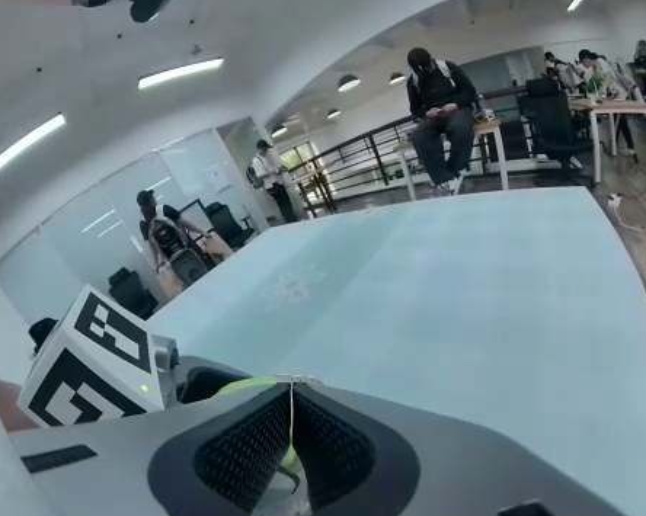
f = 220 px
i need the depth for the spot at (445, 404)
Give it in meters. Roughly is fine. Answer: The camera is 0.16 m from the spot at (445, 404).
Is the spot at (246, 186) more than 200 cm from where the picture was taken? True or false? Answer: true
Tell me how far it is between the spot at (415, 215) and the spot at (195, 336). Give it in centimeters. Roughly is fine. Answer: approx 60 cm
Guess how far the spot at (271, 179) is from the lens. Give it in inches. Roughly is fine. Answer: Around 132 in.
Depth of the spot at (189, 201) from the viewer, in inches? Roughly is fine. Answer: That's 125 in.
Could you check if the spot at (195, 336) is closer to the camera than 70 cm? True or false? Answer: true
